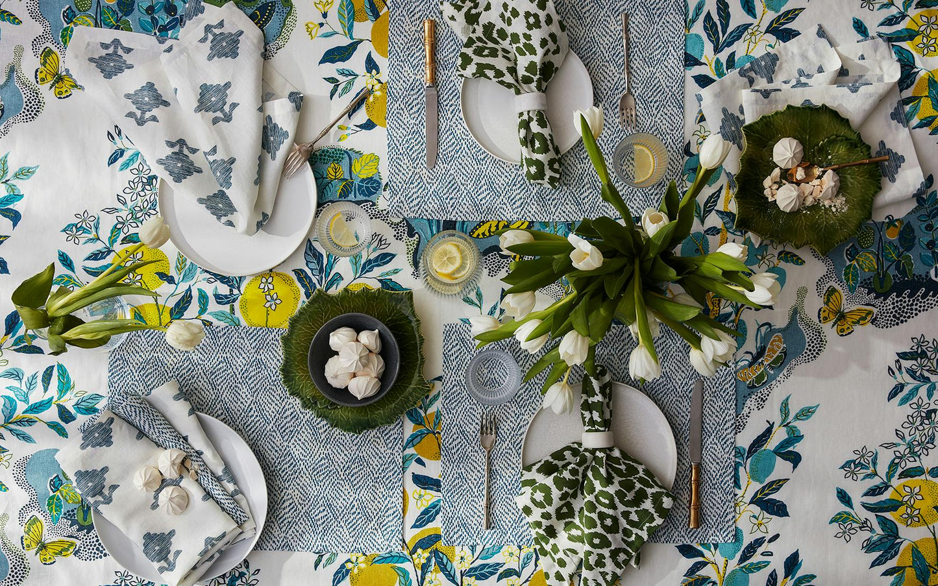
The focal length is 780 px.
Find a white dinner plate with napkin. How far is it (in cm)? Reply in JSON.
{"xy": [242, 479], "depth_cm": 123.9}
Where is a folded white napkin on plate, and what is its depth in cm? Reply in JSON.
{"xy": [831, 87], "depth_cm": 120.5}
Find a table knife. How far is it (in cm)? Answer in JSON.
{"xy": [430, 92], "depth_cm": 122.4}
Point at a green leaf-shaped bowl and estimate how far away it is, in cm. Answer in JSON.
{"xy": [383, 313], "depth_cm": 120.8}
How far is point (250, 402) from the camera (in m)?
1.25
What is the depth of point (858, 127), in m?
1.22
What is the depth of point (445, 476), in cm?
123.7
